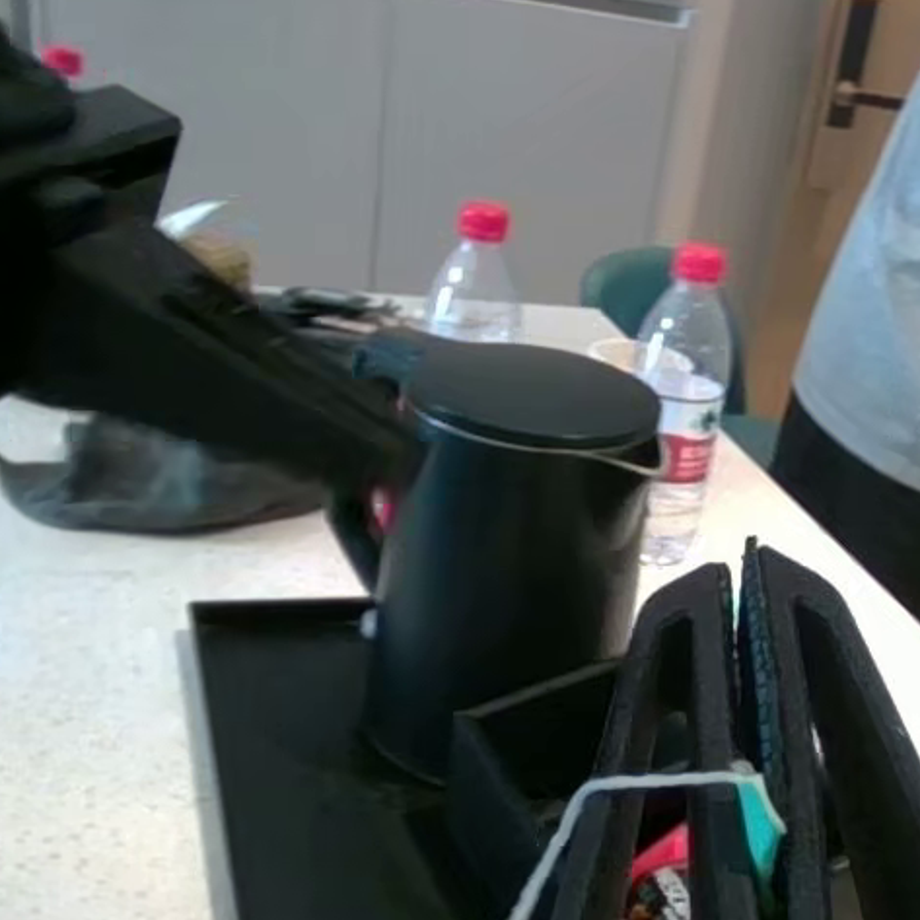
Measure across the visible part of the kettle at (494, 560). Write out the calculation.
Physical span: about 11.8 cm
Opposite edges: (381, 557), (636, 565)
Apparent span = sqrt((636 - 381)^2 + (565 - 557)^2) = 255 px
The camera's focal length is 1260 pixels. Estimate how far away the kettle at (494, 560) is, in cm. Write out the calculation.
Distance = focal length * physical span / apparent span = 1260 * 11.8 / 255 = 58.3 cm
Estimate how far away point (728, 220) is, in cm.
255.8
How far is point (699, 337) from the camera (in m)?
0.822
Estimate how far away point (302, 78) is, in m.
2.035
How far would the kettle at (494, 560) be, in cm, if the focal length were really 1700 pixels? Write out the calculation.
Distance = focal length * physical span / apparent span = 1700 * 11.8 / 255 = 78.7 cm
